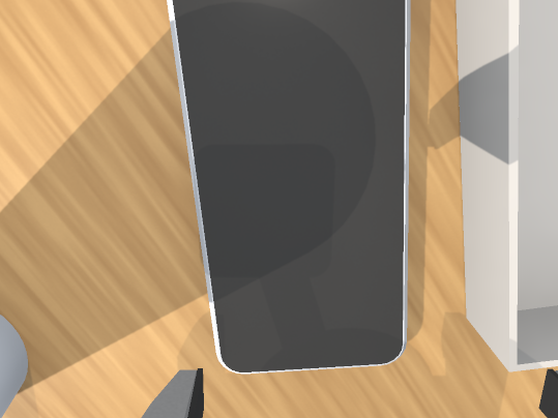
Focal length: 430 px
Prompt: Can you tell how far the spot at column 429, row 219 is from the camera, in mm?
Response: Roughly 152 millimetres.

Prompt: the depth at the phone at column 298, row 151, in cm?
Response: 13.6 centimetres or so.

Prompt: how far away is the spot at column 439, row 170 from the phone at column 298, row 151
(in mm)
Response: Close to 49 millimetres.

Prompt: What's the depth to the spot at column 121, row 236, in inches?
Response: Roughly 6.0 inches.

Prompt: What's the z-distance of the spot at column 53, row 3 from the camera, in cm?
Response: Estimated at 12.8 centimetres.

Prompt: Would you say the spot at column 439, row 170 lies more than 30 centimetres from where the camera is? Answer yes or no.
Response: No.

